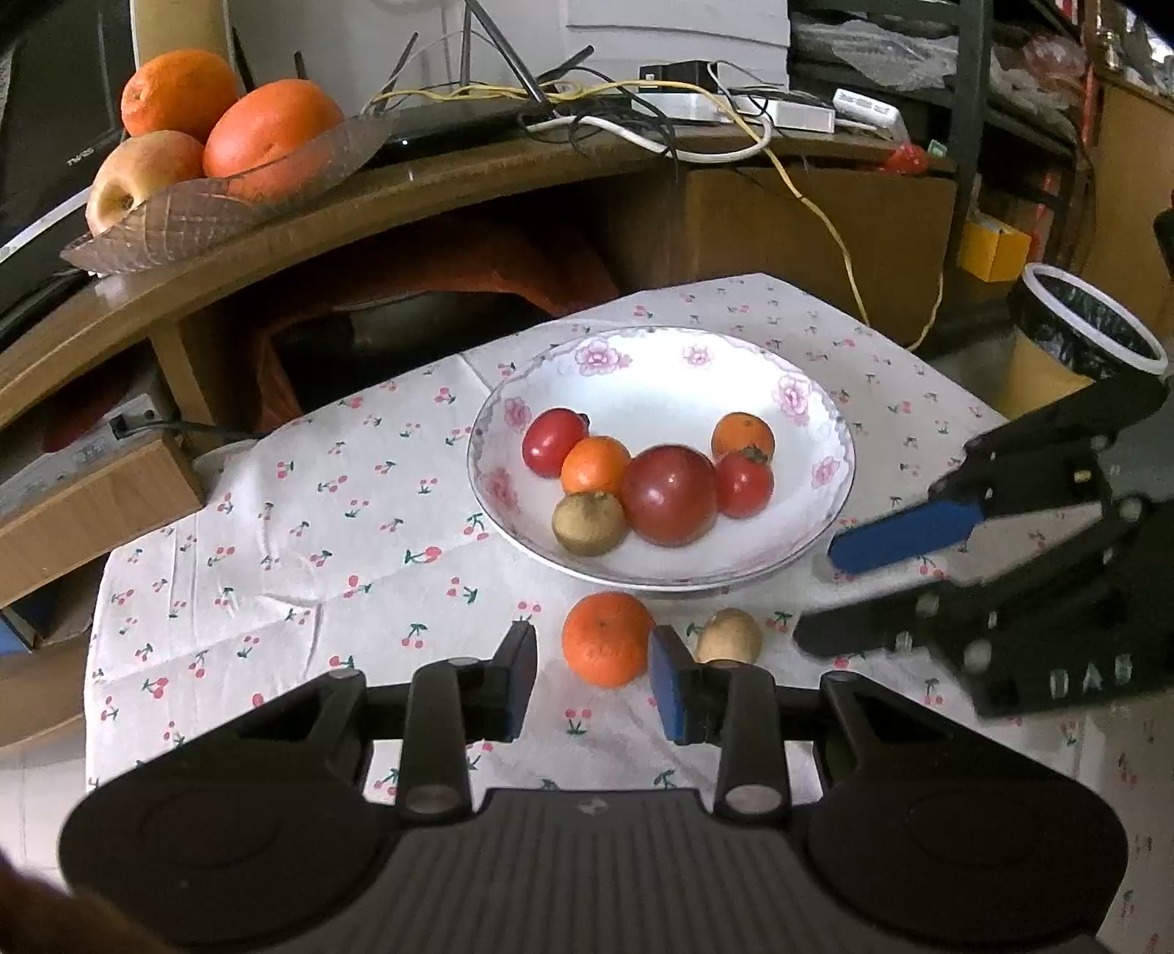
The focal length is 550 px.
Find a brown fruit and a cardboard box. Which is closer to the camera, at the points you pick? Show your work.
Brown fruit: pixel (588, 523), depth ≈ 21.9 cm
Cardboard box: pixel (993, 251), depth ≈ 77.6 cm
Depths: 21.9 < 77.6
Closer to the camera: brown fruit
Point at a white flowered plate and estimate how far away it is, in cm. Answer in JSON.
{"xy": [822, 412], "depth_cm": 25.9}
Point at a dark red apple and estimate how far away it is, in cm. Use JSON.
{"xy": [670, 496], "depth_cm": 21.7}
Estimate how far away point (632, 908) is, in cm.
4.3
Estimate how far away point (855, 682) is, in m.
0.09
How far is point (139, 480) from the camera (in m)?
0.25
